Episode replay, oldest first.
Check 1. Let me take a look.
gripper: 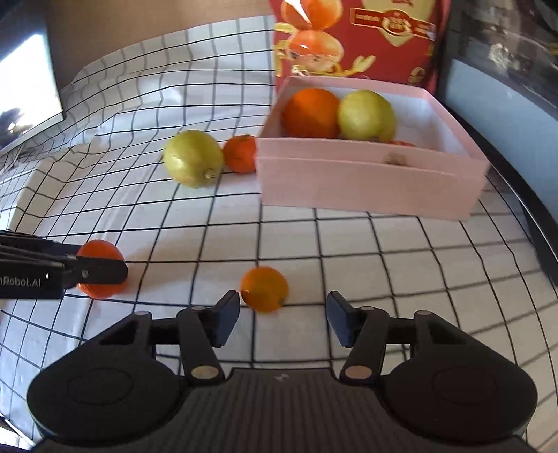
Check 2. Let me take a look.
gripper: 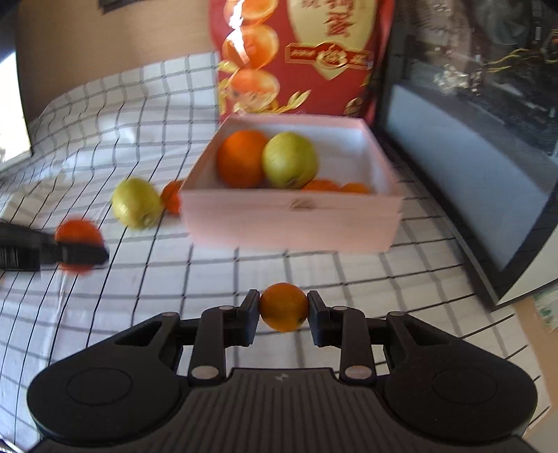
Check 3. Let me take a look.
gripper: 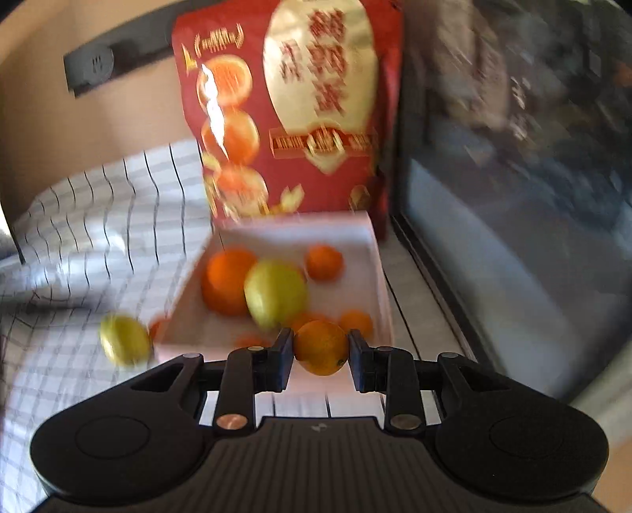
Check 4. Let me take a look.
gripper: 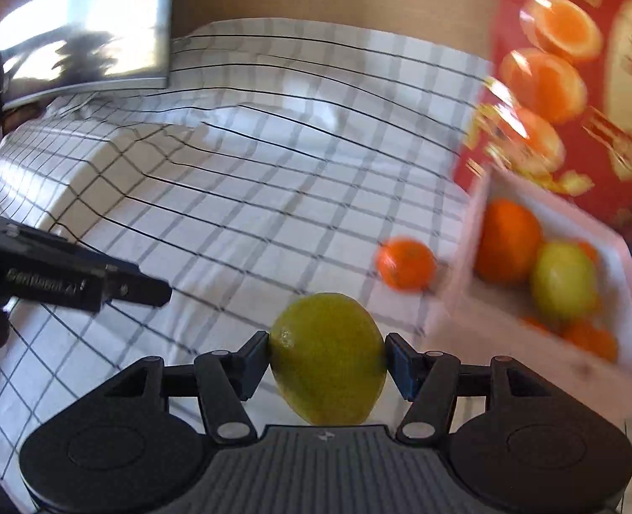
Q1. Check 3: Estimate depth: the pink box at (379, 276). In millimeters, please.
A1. 279mm

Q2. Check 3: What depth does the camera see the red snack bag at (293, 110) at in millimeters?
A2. 297mm

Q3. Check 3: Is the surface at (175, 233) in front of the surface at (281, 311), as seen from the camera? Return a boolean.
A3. false

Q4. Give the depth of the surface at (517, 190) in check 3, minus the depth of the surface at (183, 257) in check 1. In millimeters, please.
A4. 33mm

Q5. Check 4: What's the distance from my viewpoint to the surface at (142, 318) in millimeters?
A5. 213mm

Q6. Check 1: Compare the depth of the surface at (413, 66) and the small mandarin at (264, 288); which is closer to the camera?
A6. the small mandarin at (264, 288)

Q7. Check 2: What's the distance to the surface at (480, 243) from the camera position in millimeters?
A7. 202mm

